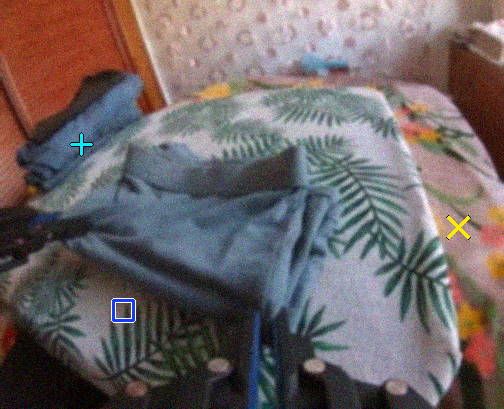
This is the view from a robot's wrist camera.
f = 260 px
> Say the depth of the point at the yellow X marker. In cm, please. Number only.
45
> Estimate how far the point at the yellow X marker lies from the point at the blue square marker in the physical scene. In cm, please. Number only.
62
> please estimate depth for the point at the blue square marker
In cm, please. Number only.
17
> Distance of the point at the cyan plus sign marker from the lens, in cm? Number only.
41
